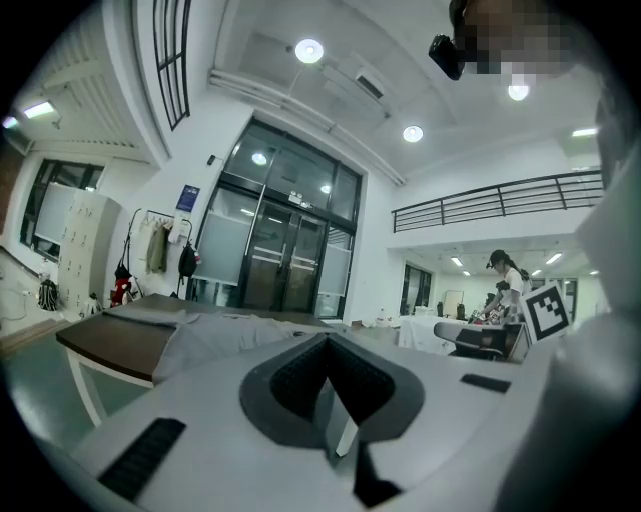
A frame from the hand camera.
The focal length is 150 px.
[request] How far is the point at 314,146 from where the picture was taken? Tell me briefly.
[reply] The point at 314,146 is at a depth of 3.52 m.
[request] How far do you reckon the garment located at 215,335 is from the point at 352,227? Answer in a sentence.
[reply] In the real scene, the garment located at 215,335 and the point at 352,227 are separated by 3.85 m, point to point.
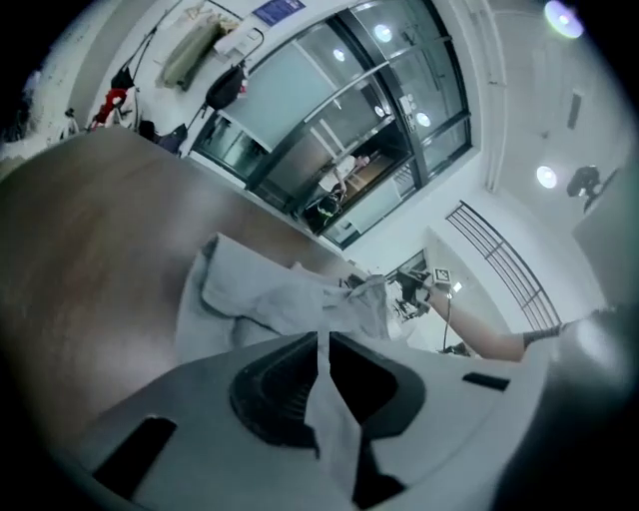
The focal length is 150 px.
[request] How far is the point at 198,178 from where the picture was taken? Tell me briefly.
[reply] The point at 198,178 is at a depth of 0.23 m.
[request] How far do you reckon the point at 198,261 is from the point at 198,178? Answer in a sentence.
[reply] In the real scene, the point at 198,261 and the point at 198,178 are separated by 0.21 m, point to point.
